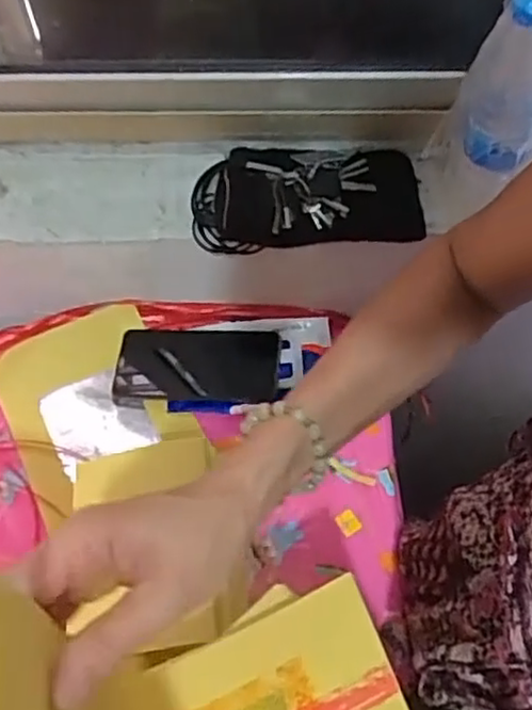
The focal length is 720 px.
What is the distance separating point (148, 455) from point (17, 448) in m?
0.178

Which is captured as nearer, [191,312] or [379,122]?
[379,122]

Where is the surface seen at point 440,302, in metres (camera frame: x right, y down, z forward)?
(0.101, -0.031, 0.412)

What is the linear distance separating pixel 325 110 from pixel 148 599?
503 millimetres

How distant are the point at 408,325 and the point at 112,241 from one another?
0.376m

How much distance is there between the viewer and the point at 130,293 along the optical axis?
76.5 centimetres

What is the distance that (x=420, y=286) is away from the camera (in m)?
0.415

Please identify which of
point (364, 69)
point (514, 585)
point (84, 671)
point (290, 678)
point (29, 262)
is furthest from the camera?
point (29, 262)

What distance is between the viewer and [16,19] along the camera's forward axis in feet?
2.253

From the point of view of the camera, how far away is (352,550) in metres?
0.666

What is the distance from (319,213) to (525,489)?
373mm

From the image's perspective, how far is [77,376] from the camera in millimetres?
772

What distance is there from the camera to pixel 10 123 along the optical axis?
0.710 m

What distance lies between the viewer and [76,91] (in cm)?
67.8

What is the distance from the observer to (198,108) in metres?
0.688

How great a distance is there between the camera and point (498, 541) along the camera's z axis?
1.246 feet

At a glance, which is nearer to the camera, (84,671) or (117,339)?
(84,671)

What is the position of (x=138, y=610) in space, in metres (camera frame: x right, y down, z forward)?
(-0.052, 0.104, 0.313)

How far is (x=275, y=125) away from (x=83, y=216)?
208 millimetres

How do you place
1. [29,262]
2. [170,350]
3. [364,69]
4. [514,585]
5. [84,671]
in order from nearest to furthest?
[84,671] < [514,585] < [364,69] < [29,262] < [170,350]

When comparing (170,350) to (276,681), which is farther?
(170,350)

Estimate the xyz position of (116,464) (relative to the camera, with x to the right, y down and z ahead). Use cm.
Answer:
(-12.2, 8.8, 61.8)

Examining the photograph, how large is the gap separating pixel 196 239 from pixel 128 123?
0.137m
